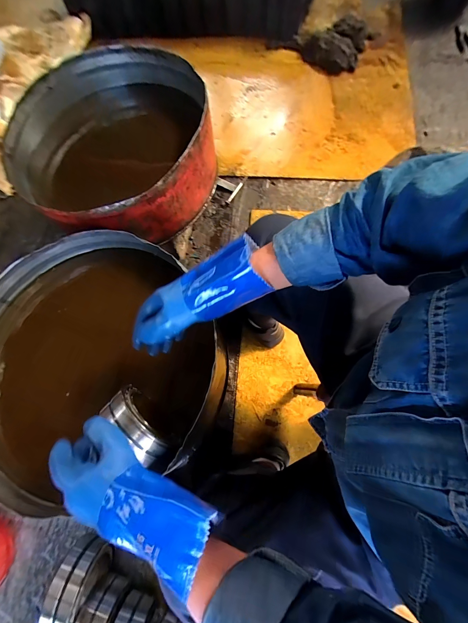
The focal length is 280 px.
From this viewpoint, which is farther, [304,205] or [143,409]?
[304,205]

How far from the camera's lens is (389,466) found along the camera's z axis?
24.3cm

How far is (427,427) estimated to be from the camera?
233 millimetres

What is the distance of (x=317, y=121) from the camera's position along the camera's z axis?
102.1cm

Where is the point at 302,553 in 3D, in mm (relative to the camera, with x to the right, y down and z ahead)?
(84, 301, 338)

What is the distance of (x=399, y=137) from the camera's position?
38.65 inches

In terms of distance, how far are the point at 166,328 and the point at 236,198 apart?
776 millimetres

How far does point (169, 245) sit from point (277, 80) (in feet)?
2.553

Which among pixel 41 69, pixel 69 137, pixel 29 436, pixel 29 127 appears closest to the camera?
pixel 29 436

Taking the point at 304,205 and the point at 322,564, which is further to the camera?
the point at 304,205

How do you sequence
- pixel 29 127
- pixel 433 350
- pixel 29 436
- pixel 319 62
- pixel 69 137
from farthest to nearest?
pixel 319 62, pixel 69 137, pixel 29 127, pixel 29 436, pixel 433 350

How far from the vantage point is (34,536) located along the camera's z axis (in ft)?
2.060

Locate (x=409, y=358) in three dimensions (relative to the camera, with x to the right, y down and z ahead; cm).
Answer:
(14.8, 4.1, 24.0)

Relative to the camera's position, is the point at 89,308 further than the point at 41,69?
No

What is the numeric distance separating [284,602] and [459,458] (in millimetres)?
189

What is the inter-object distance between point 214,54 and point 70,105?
0.612 metres

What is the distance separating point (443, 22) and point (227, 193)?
89.8 centimetres

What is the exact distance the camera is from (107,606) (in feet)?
1.674

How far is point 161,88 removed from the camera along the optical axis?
2.741 feet

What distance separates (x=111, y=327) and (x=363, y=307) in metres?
0.553

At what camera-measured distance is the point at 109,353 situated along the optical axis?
0.666 m

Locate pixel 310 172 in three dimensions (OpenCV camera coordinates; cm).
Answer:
(26.4, -48.7, 99.9)

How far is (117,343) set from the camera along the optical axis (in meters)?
0.673
